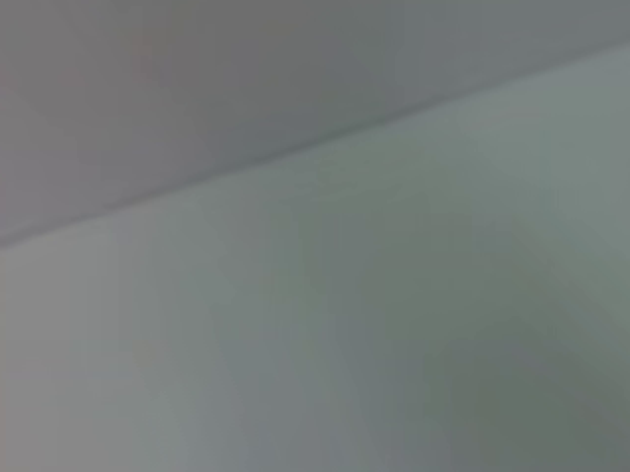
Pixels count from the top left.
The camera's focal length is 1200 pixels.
Operator: please estimate depth for the spot at [455, 453]
Use a full sentence.
Robot: The distance between the lens and the spot at [455, 453] is 333 millimetres.
Operator: What's the z-distance of the spot at [619, 6] from the camera? Use a full sentence.
Robot: In this image, the depth of the spot at [619, 6] is roughly 427 millimetres.
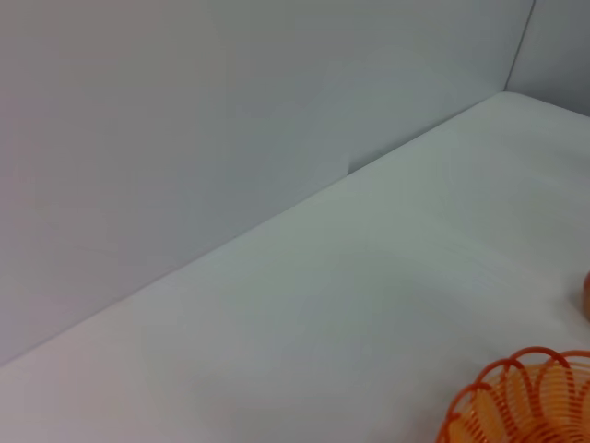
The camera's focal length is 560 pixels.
Operator: please estimate depth for the spot at [478, 163]
Use a full sentence.
Robot: The distance between the lens and the spot at [478, 163] is 631 millimetres.
Operator: What's the z-distance of the spot at [508, 251] from the camera? Use a full sentence.
Robot: In this image, the depth of the spot at [508, 251] is roughly 500 millimetres.
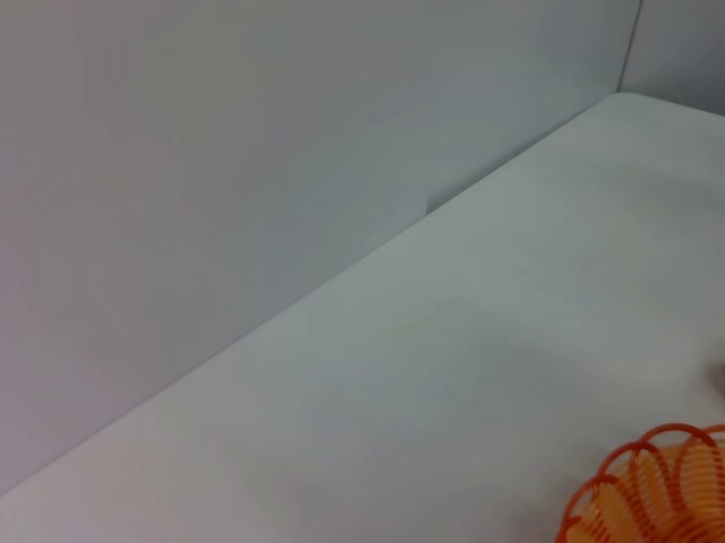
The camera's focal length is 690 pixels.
Operator: please estimate depth for the spot at [186, 20]
Use a full sentence.
Robot: The distance between the lens and the spot at [186, 20] is 326 millimetres.
Operator: What's the z-distance of the spot at [48, 244] from the camera? Use a full sentence.
Robot: In this image, the depth of the spot at [48, 244] is roughly 318 millimetres.
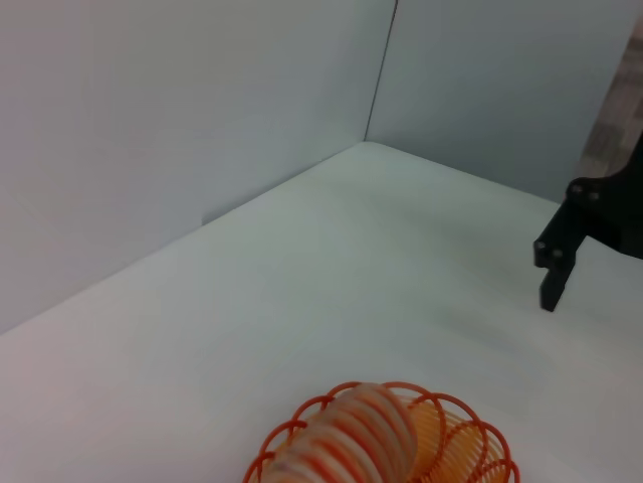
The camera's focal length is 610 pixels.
Operator: please estimate depth for the spot at [521, 311]
Use a full sentence.
Robot: The distance between the lens and the spot at [521, 311] is 577 millimetres.
Operator: What's the z-distance of the spot at [19, 411] from the camera? Use a full sentence.
Robot: In this image, the depth of the spot at [19, 411] is roughly 387 millimetres.
